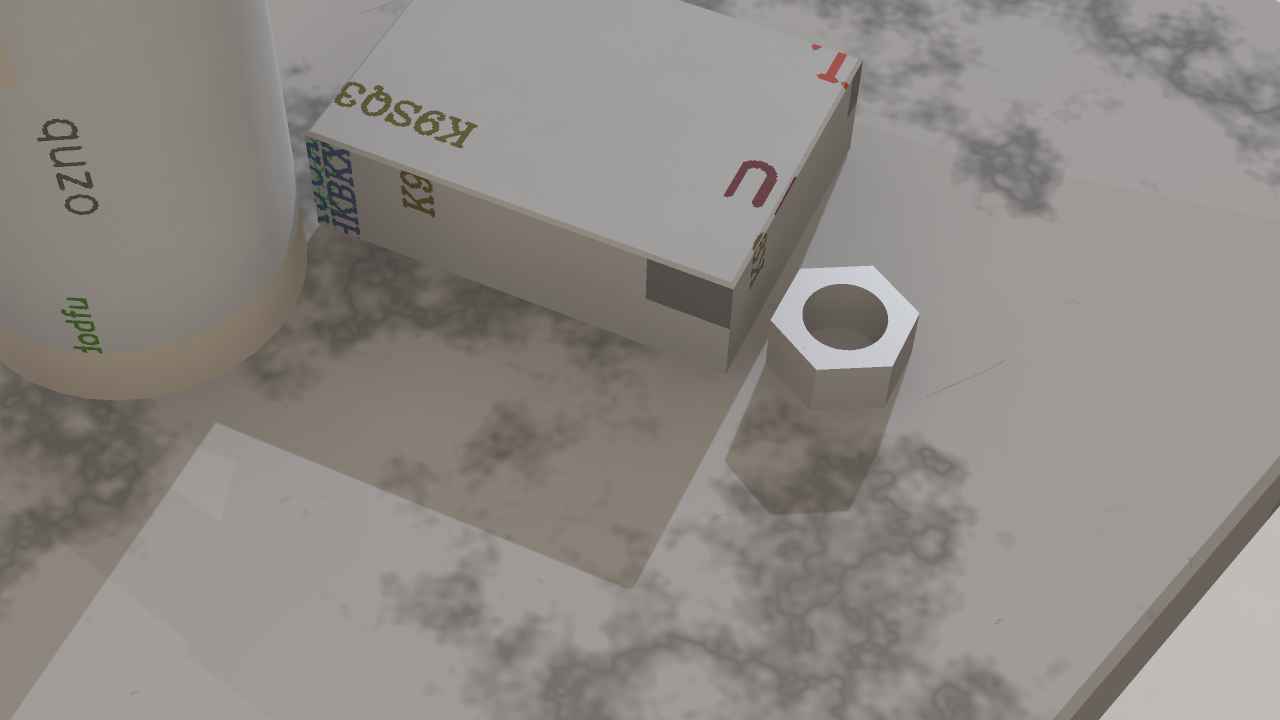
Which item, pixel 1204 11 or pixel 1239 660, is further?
pixel 1239 660

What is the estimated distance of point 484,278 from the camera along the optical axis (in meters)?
0.412

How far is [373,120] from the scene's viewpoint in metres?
0.405

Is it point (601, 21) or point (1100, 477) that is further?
point (601, 21)

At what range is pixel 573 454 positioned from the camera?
0.389m

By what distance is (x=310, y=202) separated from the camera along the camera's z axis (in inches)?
16.87

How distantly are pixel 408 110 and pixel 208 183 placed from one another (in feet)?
0.190

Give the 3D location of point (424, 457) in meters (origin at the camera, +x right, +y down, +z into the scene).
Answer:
(-0.042, 0.019, 0.388)

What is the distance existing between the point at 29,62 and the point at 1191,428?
0.748 feet

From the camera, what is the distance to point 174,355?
388mm

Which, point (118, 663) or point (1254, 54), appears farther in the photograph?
point (1254, 54)

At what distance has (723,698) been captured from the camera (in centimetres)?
35.7

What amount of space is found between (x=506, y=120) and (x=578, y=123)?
15 mm

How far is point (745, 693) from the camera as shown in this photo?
358 mm

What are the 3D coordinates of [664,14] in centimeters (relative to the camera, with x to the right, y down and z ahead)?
(0.5, -7.3, 42.6)

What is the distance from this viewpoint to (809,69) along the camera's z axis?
41.7cm

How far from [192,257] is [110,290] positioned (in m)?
0.016

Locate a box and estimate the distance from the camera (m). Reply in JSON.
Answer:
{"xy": [591, 158], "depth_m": 0.400}
